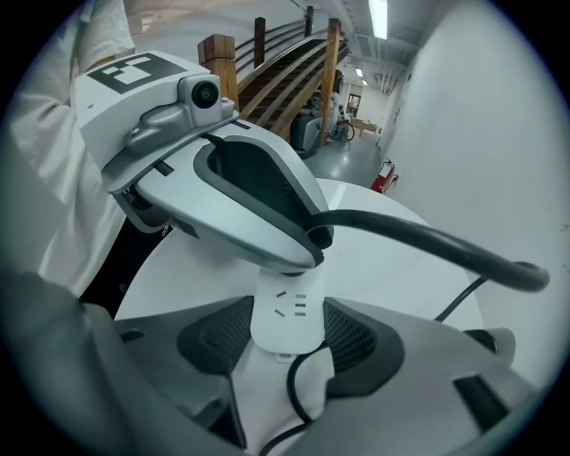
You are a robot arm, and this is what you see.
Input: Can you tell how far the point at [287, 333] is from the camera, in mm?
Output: 65 millimeters.
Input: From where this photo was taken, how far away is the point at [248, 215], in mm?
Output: 72 millimeters.
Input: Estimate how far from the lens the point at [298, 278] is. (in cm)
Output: 8.1 centimeters.
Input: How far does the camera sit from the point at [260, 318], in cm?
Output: 7.0 centimeters.
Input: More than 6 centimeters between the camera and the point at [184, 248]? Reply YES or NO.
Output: YES.
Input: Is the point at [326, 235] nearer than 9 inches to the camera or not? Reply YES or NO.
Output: YES.
